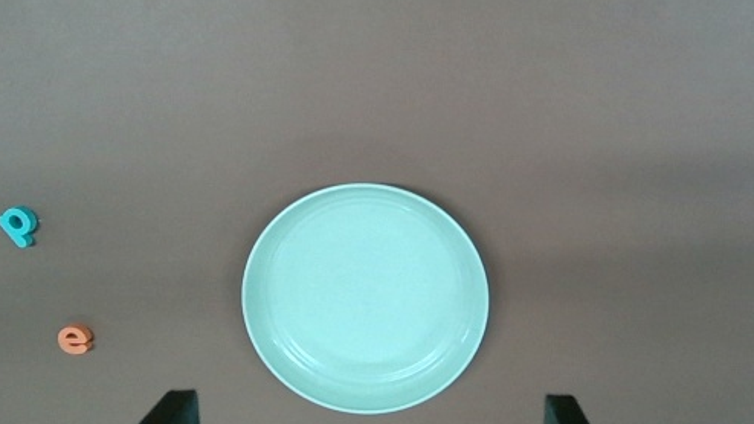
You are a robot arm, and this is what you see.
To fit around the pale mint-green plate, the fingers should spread 198 mm.
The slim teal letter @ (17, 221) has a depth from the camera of 489 mm.
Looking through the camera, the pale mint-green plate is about 494 mm away.
